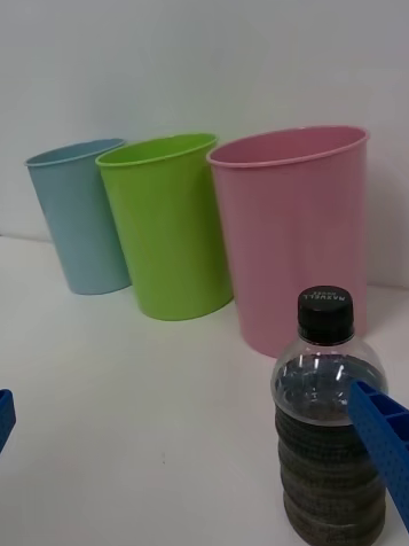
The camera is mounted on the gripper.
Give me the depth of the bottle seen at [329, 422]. 25.7 cm
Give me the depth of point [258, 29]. 54.9 cm
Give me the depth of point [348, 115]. 53.7 cm
